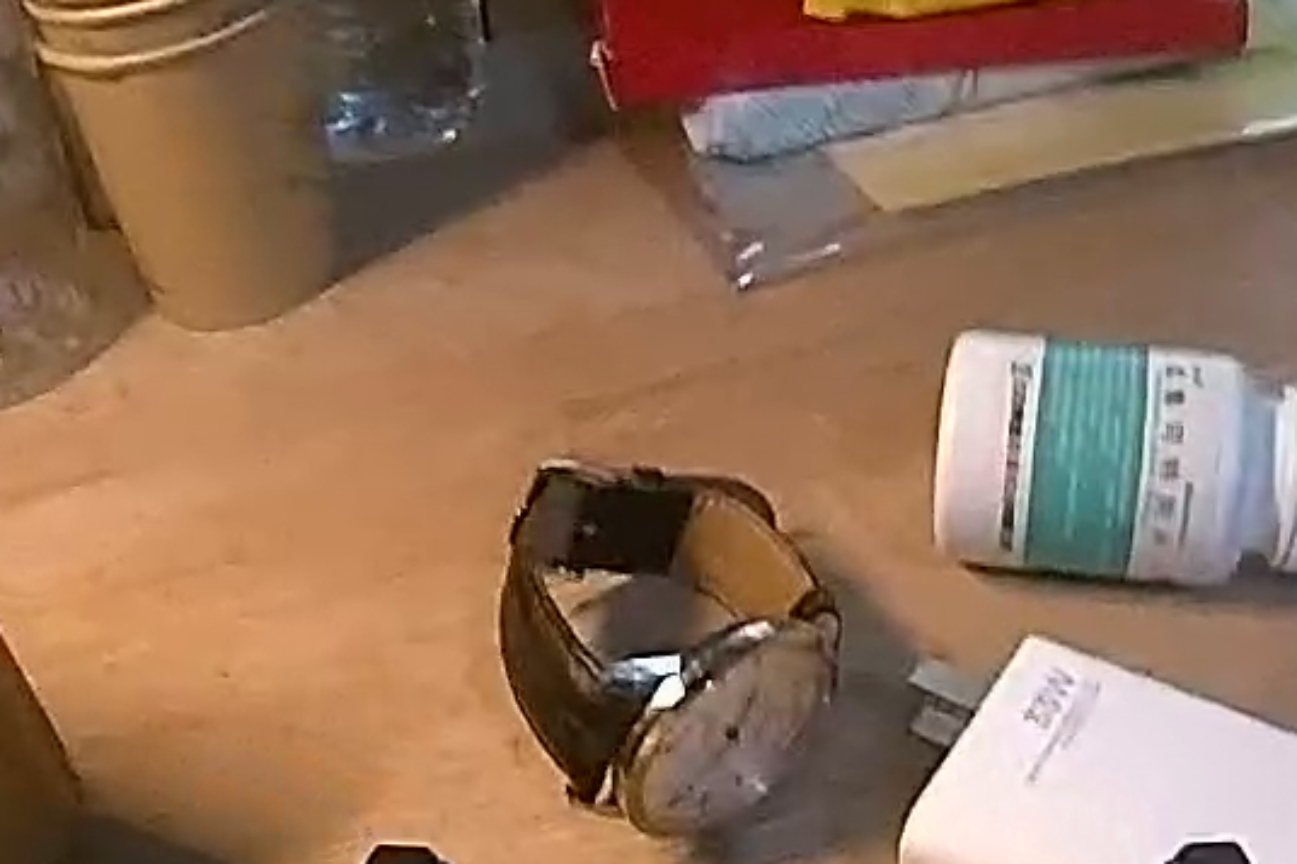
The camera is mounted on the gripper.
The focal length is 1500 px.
If the arm picks up the wristwatch seen at (683,736) and sets it down on the white pill bottle seen at (1073,453), is its sideways motion in the image leftward?
no
Starting at the white pill bottle seen at (1073,453) in the picture, which horizontal direction leads toward the wristwatch seen at (683,736), left or right?
left
